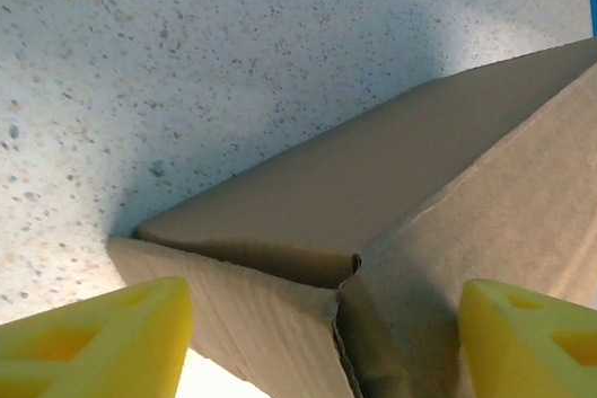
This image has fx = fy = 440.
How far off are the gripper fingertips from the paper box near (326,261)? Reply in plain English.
The paper box lies roughly 0.8 centimeters from the fingertips.
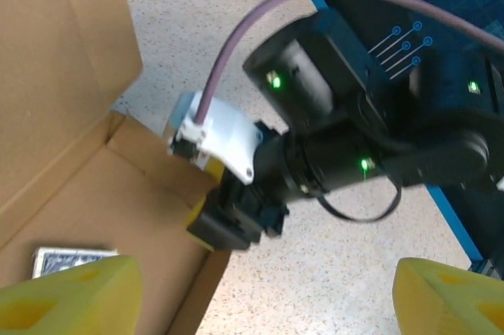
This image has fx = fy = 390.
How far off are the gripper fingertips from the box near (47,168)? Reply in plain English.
The box lies roughly 26.6 centimeters from the fingertips.
